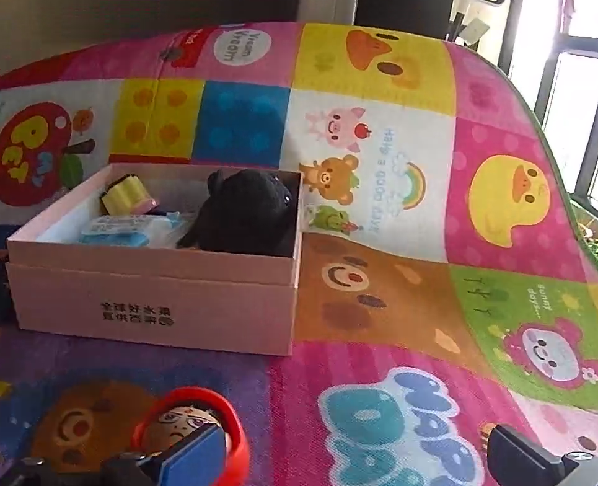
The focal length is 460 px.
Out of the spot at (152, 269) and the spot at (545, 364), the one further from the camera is the spot at (545, 364).
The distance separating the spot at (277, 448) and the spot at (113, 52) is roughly 54 cm.
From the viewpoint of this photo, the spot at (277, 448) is 22 cm away.
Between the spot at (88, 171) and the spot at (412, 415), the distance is 44 cm.
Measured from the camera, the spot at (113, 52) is 54 cm away.
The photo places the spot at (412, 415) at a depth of 25 cm.
